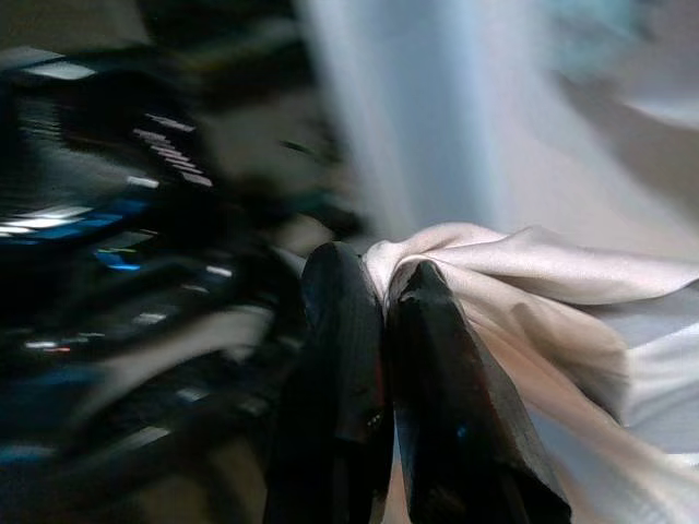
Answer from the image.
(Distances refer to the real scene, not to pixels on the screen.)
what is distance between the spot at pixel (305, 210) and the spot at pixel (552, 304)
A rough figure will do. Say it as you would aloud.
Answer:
eighty centimetres
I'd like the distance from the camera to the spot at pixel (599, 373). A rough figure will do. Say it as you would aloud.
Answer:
ten centimetres
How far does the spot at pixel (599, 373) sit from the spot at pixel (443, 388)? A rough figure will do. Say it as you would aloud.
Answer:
six centimetres
